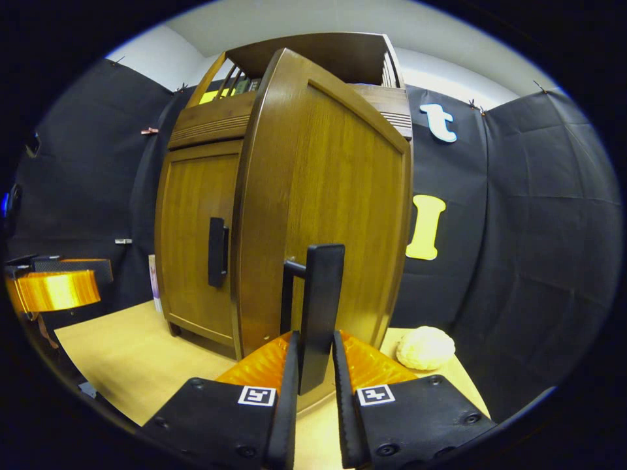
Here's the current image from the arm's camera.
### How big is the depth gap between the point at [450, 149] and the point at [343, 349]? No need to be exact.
Approx. 29 inches

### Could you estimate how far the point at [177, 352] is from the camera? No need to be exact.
Approx. 16 inches

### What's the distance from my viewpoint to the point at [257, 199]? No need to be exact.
Approx. 5 inches

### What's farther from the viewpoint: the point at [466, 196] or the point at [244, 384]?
The point at [466, 196]

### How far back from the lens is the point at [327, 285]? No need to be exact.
Approx. 5 inches

